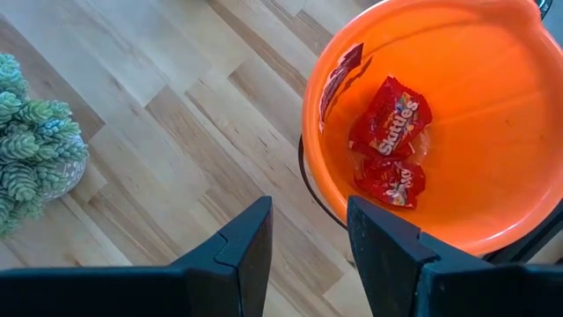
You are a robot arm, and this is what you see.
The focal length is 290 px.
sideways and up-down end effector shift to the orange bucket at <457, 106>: 5.6 in to the right, then 0.4 in up
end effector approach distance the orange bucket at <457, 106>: 6.3 in
